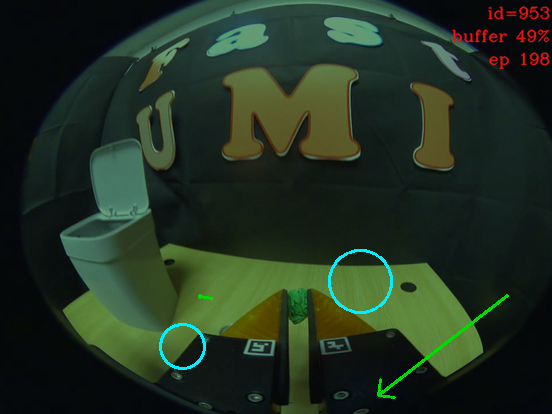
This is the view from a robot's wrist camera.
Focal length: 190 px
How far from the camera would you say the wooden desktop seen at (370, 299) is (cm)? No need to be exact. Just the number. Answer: 35
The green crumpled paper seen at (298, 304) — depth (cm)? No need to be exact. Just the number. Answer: 11
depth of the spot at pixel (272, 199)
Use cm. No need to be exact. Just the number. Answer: 47
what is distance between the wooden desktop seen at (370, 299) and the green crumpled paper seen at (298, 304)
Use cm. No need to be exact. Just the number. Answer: 36
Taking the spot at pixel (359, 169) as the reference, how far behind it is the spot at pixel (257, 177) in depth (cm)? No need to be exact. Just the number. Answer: 7
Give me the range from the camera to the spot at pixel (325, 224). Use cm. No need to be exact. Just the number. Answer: 46
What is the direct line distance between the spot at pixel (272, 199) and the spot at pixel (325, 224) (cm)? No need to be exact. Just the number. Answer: 16
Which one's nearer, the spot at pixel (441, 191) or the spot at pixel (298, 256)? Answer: spot at pixel (441, 191)
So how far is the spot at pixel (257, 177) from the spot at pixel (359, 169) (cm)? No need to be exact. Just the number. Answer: 25
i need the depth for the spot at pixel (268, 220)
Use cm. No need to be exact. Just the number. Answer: 50
